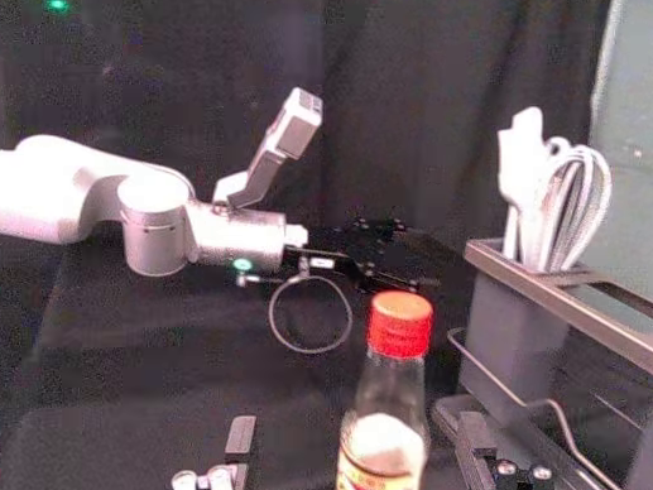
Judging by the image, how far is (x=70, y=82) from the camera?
29.51 inches

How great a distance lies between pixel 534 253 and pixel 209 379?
29.8 cm

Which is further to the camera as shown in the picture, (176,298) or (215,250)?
(176,298)

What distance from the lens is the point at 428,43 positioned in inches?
33.74

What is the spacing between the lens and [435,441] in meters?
0.401

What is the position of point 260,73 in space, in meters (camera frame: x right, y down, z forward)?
(-0.106, -0.276, 0.800)

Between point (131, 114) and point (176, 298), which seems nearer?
point (176, 298)

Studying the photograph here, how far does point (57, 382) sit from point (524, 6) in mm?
886

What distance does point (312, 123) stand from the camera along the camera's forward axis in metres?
0.376

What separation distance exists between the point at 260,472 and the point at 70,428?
15.4 cm

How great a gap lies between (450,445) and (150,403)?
0.249 metres

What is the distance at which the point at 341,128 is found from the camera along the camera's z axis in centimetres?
88.8

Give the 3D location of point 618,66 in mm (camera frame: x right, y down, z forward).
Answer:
(505, -310, 858)

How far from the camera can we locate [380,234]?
0.508 metres

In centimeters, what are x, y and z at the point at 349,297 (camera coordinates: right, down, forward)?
(2.8, 6.5, 62.0)

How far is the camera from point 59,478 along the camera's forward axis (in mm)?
336

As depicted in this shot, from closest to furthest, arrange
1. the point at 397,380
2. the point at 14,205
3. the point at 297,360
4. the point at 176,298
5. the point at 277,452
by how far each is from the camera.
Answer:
the point at 397,380 → the point at 277,452 → the point at 14,205 → the point at 297,360 → the point at 176,298

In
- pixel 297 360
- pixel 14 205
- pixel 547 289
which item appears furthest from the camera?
pixel 297 360

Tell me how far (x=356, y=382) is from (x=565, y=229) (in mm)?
237

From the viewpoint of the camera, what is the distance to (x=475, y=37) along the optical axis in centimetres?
86.0

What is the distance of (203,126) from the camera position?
0.815 metres

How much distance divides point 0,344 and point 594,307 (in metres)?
0.917

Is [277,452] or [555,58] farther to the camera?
[555,58]
